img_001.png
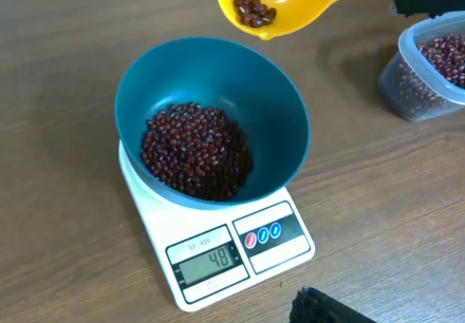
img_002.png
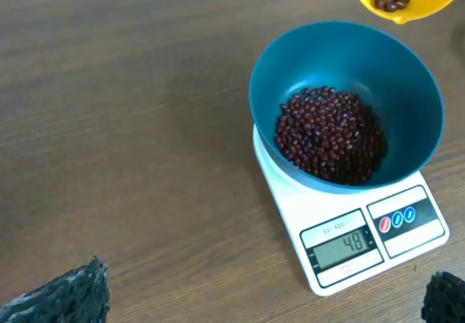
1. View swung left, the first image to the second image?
Yes
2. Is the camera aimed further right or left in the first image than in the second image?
Right
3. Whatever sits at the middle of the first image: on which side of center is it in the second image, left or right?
Right
